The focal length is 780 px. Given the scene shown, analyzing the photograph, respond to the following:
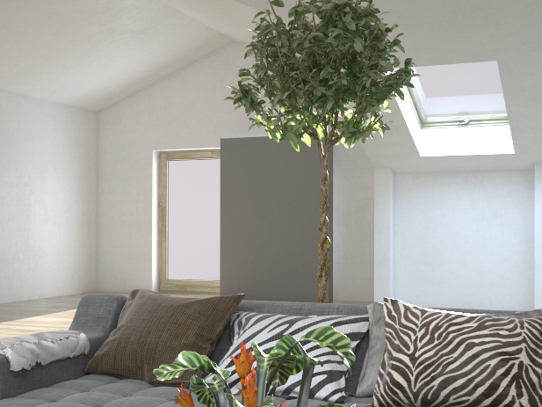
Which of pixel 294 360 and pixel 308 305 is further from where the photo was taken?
pixel 308 305

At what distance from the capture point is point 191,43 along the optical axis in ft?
35.8

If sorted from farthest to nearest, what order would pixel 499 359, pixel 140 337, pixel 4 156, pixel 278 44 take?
pixel 4 156
pixel 278 44
pixel 140 337
pixel 499 359

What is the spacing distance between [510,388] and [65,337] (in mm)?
1634

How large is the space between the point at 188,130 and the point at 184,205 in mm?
1126

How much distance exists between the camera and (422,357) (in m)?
2.32

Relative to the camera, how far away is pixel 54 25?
911 centimetres

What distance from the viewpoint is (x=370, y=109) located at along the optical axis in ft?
10.5

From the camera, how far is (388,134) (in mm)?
8604

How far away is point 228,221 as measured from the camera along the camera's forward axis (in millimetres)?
10911

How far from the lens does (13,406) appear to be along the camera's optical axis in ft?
8.01

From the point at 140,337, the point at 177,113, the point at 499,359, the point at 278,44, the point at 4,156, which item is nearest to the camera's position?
the point at 499,359

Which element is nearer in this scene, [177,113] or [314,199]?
[314,199]

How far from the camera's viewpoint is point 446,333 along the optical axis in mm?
2346

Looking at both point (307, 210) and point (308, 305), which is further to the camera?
point (307, 210)

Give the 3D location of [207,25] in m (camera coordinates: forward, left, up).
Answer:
(10.53, 0.84, 2.37)

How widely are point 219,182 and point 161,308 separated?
28.5ft

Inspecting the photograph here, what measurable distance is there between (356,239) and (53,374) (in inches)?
312

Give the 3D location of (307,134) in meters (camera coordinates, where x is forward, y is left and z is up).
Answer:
(3.55, -0.16, 0.31)

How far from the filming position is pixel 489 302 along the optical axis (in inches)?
355

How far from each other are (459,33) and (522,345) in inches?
194

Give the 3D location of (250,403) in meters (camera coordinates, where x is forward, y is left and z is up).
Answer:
(1.12, 0.03, -0.29)

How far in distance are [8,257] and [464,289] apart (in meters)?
5.85
